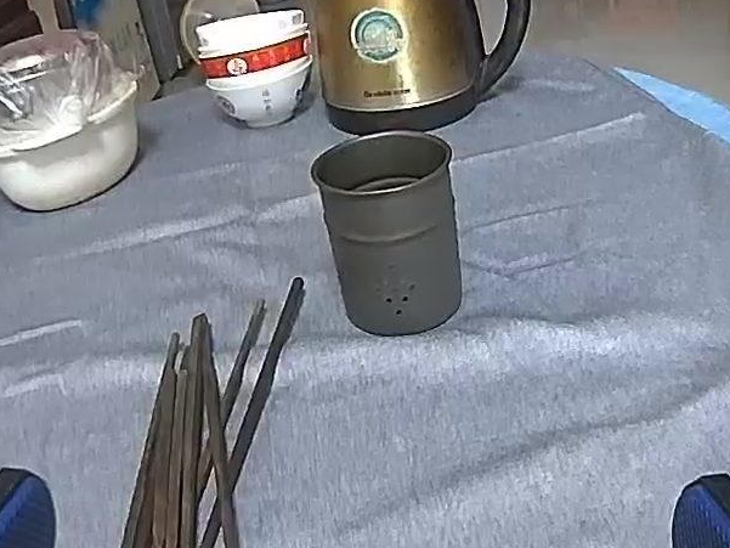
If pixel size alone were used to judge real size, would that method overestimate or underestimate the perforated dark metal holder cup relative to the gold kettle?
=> overestimate
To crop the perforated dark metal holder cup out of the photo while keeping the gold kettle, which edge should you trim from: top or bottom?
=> bottom
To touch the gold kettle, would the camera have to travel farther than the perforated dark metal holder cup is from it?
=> yes
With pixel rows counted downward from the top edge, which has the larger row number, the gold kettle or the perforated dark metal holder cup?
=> the perforated dark metal holder cup
